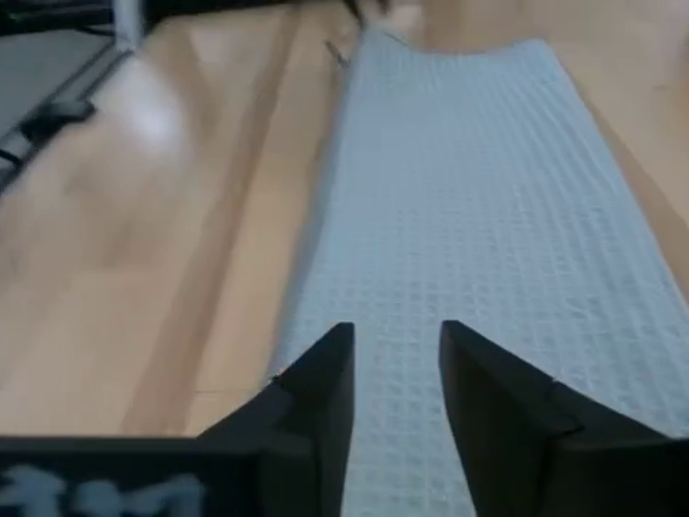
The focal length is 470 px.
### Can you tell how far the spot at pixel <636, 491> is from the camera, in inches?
Depth: 1.7 in.

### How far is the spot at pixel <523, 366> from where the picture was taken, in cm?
That's 7.9 cm.

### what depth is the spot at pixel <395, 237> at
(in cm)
I'd estimate 24.7 cm.

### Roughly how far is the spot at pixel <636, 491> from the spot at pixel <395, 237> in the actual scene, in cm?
20.6 cm

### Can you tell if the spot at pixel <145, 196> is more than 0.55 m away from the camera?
nope

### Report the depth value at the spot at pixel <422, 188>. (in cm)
Maybe 27.5 cm.

